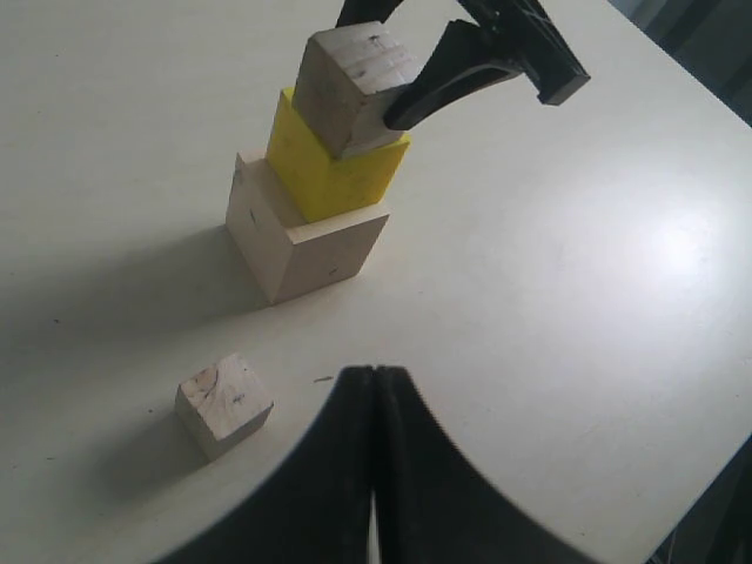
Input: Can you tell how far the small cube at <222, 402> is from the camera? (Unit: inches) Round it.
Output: 13 inches
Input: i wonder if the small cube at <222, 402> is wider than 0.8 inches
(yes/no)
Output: Yes
